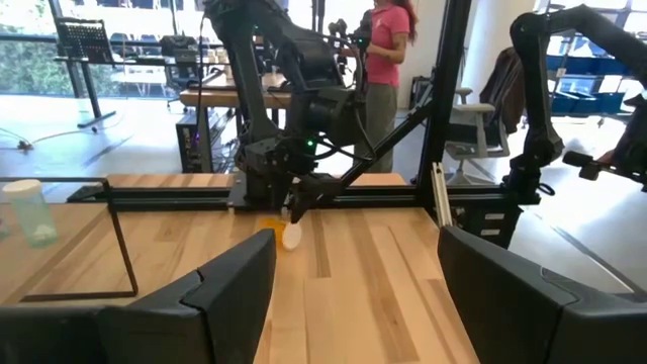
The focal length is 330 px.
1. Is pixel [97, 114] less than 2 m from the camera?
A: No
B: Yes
A
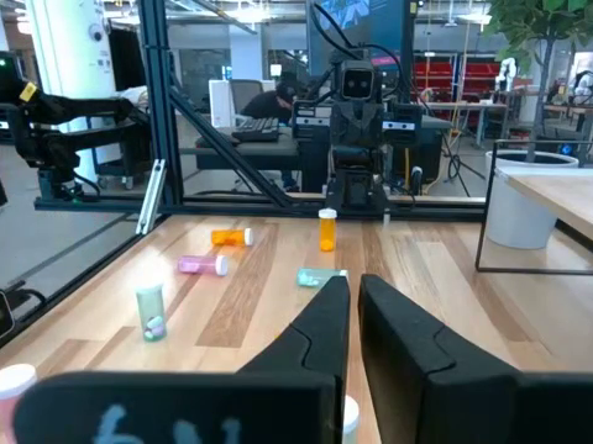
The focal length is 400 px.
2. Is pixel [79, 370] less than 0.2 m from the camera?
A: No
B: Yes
A
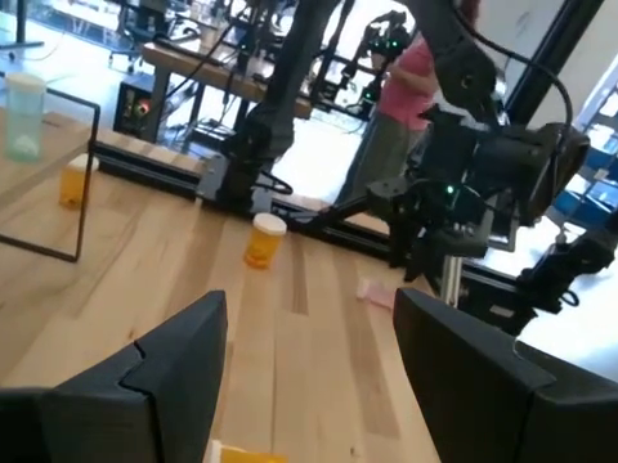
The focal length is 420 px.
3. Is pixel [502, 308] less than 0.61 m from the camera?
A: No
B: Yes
A
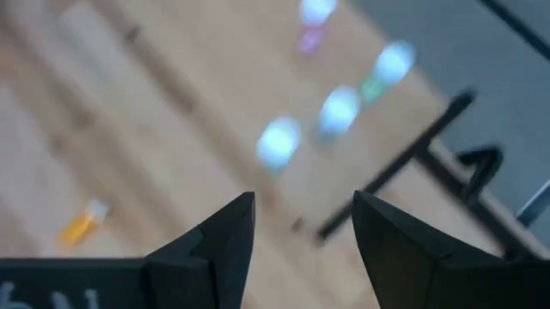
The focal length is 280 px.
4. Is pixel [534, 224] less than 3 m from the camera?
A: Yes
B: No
A
